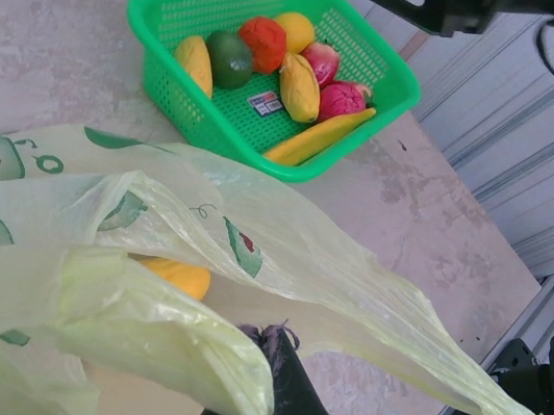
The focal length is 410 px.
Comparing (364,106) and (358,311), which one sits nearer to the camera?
(358,311)

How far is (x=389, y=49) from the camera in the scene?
23.90 inches

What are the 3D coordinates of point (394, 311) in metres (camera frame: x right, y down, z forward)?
(0.071, 0.063, 0.250)

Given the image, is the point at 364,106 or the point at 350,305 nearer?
the point at 350,305

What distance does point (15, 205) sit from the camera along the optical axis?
0.541 feet

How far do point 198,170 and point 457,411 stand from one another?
0.392 metres

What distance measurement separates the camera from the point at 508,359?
1.736ft

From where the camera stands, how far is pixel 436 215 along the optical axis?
0.627 m

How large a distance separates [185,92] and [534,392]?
466mm

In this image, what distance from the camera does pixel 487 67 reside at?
700 millimetres

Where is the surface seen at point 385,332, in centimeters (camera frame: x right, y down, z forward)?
(6.4, 7.3, 24.1)

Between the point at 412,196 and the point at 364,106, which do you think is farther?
the point at 412,196

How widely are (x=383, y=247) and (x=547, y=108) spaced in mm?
379

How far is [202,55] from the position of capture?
0.465 metres

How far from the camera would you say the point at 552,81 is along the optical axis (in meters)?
0.645

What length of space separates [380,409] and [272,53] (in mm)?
437

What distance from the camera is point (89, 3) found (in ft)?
1.610
